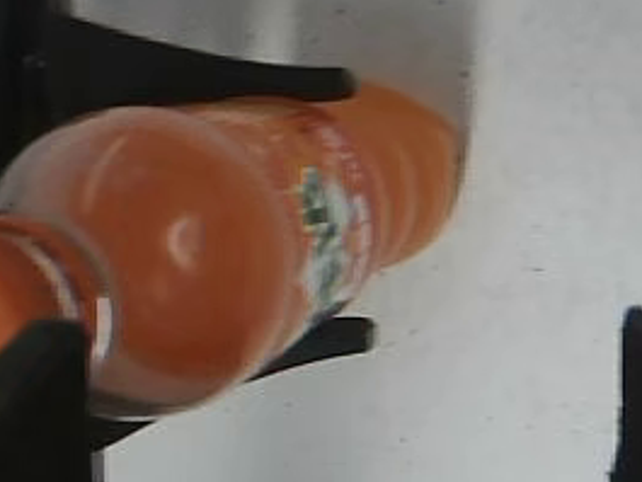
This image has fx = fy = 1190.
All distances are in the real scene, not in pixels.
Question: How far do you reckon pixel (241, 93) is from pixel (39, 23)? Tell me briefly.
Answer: Approximately 5.4 cm.

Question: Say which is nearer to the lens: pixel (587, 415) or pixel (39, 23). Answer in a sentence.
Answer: It looks like pixel (39, 23) is nearer.

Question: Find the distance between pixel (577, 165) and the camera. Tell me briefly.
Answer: 37.7 cm from the camera.

